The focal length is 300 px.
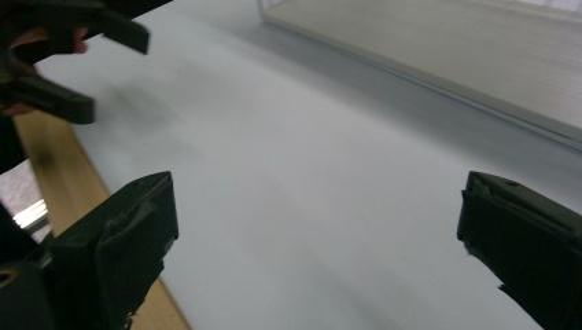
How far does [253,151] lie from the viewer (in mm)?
241

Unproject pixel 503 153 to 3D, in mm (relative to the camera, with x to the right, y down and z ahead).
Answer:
(147, -8, 205)

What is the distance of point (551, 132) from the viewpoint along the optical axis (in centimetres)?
20.2

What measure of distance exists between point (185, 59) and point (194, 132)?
133 mm

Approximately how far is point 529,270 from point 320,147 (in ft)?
0.563

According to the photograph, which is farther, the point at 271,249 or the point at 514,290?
the point at 271,249

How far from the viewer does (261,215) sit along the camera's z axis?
0.203m

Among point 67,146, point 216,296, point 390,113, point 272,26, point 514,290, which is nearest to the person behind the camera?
point 514,290

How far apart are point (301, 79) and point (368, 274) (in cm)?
19.5

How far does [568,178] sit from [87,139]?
1.256ft

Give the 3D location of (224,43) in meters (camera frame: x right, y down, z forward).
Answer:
(-0.081, -0.148, 0.364)

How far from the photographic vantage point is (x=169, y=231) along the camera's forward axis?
81 millimetres

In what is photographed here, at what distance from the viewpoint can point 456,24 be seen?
0.288 metres

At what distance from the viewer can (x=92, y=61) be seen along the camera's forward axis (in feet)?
1.262

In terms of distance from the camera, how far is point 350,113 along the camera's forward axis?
0.253m

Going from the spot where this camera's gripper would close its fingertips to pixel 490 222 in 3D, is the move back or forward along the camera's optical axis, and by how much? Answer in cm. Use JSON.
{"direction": "back", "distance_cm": 3.3}

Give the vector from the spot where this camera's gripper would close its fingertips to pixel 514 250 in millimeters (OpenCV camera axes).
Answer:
(47, 15, -39)

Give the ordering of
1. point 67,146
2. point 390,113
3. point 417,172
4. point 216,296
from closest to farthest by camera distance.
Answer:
point 216,296
point 417,172
point 390,113
point 67,146

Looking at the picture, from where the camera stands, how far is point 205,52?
14.00 inches

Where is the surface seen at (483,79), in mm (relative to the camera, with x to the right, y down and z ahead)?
(152, -67, 233)

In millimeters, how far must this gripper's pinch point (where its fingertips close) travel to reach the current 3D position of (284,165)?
116

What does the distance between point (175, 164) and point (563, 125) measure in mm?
280

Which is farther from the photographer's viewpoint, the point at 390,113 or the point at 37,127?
the point at 37,127

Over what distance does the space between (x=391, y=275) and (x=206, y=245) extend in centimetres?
11.5

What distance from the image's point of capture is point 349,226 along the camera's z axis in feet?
0.619

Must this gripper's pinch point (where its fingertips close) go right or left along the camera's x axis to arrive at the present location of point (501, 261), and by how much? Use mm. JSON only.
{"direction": "right", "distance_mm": 46}

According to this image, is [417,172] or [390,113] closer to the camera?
[417,172]
